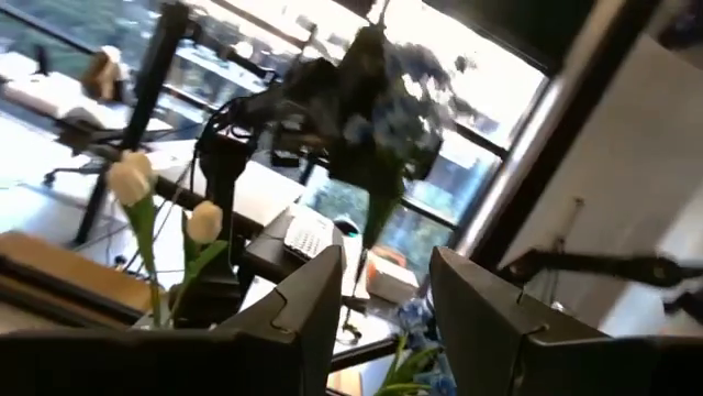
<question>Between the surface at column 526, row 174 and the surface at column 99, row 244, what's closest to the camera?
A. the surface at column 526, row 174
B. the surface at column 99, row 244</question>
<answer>A. the surface at column 526, row 174</answer>
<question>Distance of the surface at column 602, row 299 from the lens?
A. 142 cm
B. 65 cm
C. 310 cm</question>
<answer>C. 310 cm</answer>
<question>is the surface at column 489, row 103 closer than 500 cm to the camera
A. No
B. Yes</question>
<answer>B. Yes</answer>
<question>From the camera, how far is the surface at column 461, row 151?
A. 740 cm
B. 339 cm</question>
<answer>B. 339 cm</answer>
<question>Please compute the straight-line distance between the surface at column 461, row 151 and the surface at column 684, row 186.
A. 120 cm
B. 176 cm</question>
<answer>B. 176 cm</answer>
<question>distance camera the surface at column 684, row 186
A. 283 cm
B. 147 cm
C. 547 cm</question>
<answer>A. 283 cm</answer>
